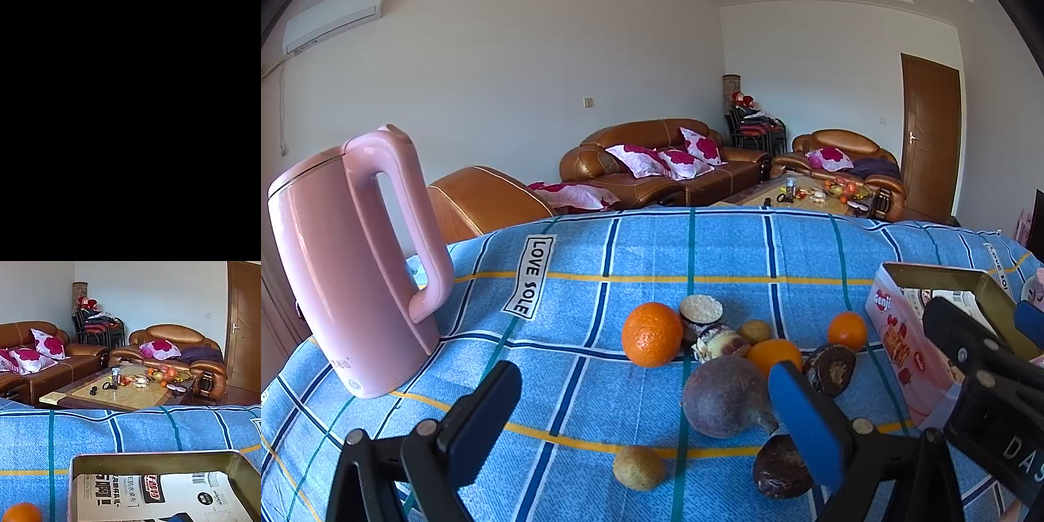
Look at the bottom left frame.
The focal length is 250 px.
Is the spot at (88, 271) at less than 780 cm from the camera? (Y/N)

Y

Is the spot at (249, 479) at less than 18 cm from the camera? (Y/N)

N

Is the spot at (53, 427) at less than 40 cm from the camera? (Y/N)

Y

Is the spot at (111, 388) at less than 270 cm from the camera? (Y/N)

Y

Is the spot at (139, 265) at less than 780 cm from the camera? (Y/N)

Y

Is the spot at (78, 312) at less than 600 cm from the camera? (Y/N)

Y

